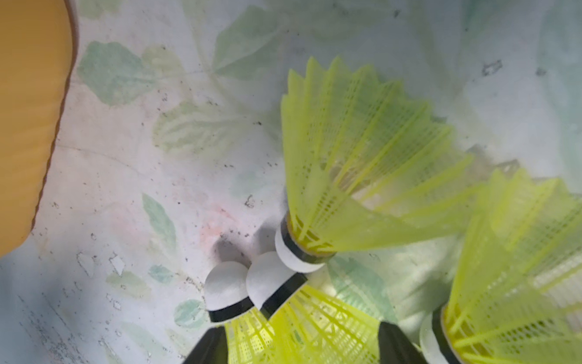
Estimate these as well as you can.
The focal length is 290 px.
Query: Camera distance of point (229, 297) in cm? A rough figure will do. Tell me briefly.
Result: Looks like 15 cm.
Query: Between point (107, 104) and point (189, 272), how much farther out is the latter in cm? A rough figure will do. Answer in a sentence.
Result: The gap is 3 cm.
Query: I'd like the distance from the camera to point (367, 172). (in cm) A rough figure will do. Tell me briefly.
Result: Depth: 12 cm.
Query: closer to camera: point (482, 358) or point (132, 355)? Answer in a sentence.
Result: That would be point (482, 358).
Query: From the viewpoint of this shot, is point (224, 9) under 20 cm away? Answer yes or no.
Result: Yes.
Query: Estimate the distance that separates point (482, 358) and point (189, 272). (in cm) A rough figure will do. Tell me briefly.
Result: approx 16 cm
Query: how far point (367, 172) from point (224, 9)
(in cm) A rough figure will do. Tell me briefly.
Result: About 9 cm.
